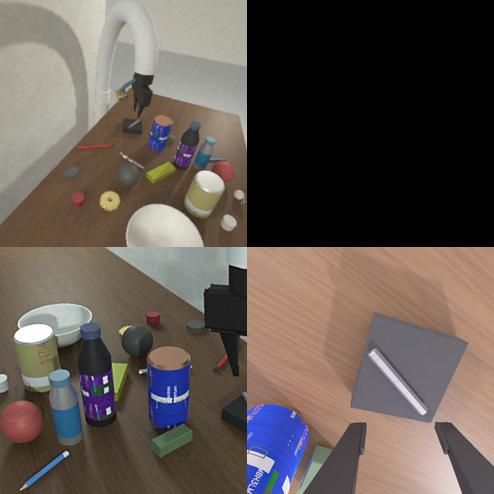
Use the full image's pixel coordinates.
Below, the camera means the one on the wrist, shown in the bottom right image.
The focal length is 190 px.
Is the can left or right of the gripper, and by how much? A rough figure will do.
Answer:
Left by 97 millimeters.
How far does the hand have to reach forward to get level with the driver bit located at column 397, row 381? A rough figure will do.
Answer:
48 millimeters.
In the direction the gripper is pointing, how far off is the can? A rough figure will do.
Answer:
8 millimeters.
